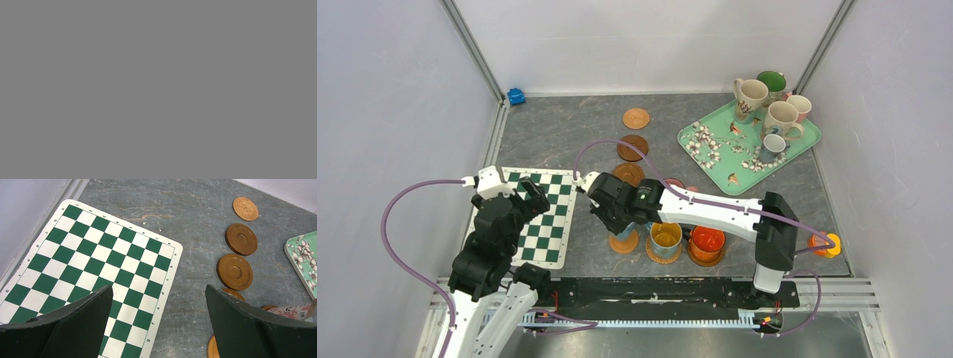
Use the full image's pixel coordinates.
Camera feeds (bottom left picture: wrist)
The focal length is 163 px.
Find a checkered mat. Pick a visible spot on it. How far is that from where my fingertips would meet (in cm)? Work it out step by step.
Where the fingertips would meet: at (158, 289), depth: about 14.9 cm
Checkered mat: at (93, 264), depth: about 37.5 cm
Ahead = object depth - fingertip depth = 37.5 - 14.9 = 22.6 cm
Right of the fingertips: about -15.5 cm
Down from the fingertips: about -2.8 cm
Straight-line distance = sqrt(ahead^2 + right^2 + down^2) = sqrt(22.6^2 + (-15.5)^2 + (-2.8)^2) = 27.5 cm
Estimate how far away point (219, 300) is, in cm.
11.5
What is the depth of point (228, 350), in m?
0.10
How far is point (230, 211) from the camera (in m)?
0.54
